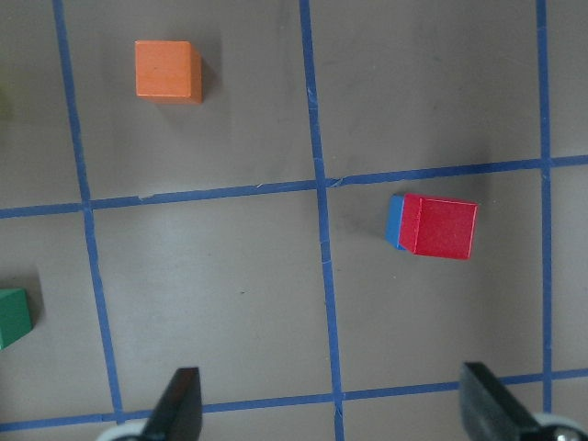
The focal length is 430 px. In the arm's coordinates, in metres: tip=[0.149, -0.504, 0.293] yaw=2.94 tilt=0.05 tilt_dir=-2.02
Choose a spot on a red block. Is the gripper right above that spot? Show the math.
Red block: at (437, 225)
Going straight down, the gripper lands at: (305, 256)
Offset right in the image ≈ 0.109 m
Offset up in the image ≈ 0.038 m
Image right, in the arm's axes = (cos(yaw), sin(yaw)) = (cos(2.94), sin(2.94)) = (-0.980, 0.200)
Image up, in the arm's axes = (-sin(yaw), cos(yaw)) = (-0.200, -0.980)
Move = offset right * image right + offset up * image up = 0.109 * (-0.980, 0.200) + 0.038 * (-0.200, -0.980) = (-0.114, -0.015) m
Goal = tip + move = (0.149, -0.504) + (-0.114, -0.015) = (0.035, -0.519) m
Length of the move = sqrt((-0.114)^2 + (-0.015)^2) = 0.115 m
Lined up (within 0.02 m)? 0.115 >= 0.02, so no
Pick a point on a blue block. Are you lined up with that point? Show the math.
Blue block: at (397, 202)
Going straight down, the gripper lands at: (305, 256)
Offset right in the image ≈ 0.091 m
Offset up in the image ≈ 0.055 m
Image right, in the arm's axes = (cos(yaw), sin(yaw)) = (cos(2.94), sin(2.94)) = (-0.980, 0.200)
Image up, in the arm's axes = (-sin(yaw), cos(yaw)) = (-0.200, -0.980)
Move = offset right * image right + offset up * image up = 0.091 * (-0.980, 0.200) + 0.055 * (-0.200, -0.980) = (-0.100, -0.036) m
Goal = tip + move = (0.149, -0.504) + (-0.100, -0.036) = (0.049, -0.540) m
Length of the move = sqrt((-0.100)^2 + (-0.036)^2) = 0.106 m
Lined up (within 0.02 m)? 0.106 >= 0.02, so no
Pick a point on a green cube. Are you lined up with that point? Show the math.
Green cube: at (15, 319)
Going straight down, the gripper lands at: (305, 256)
Offset right in the image ≈ -0.296 m
Offset up in the image ≈ -0.054 m
Image right, in the arm's axes = (cos(yaw), sin(yaw)) = (cos(2.94), sin(2.94)) = (-0.980, 0.200)
Image up, in the arm's axes = (-sin(yaw), cos(yaw)) = (-0.200, -0.980)
Move = offset right * image right + offset up * image up = -0.296 * (-0.980, 0.200) + (-0.054) * (-0.200, -0.980) = (0.301, -0.006) m
Goal = tip + move = (0.149, -0.504) + (0.301, -0.006) = (0.450, -0.510) m
Length of the move = sqrt(0.301^2 + (-0.006)^2) = 0.301 m
Lined up (within 0.02 m)? 0.301 >= 0.02, so no
